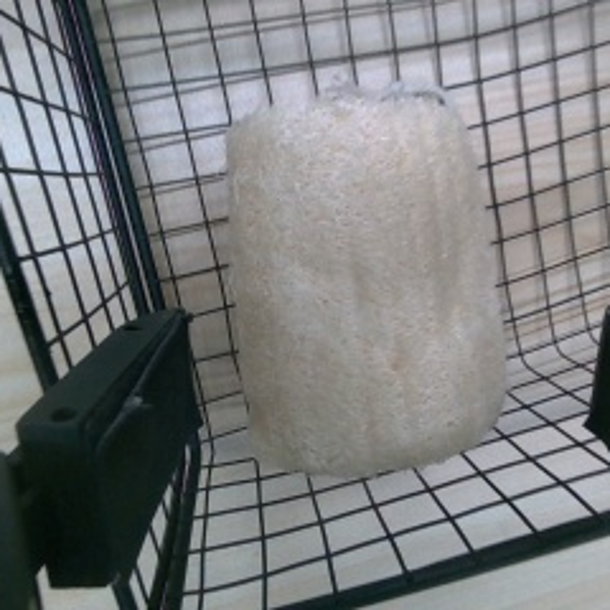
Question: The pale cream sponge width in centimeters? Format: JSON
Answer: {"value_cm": 6.0}

